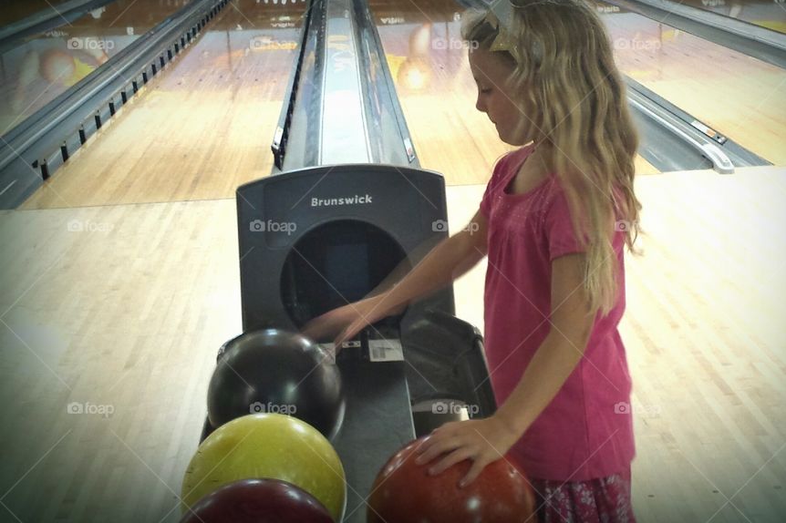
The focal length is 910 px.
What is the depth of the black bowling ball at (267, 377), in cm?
156.4
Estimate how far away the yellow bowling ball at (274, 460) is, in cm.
130.6
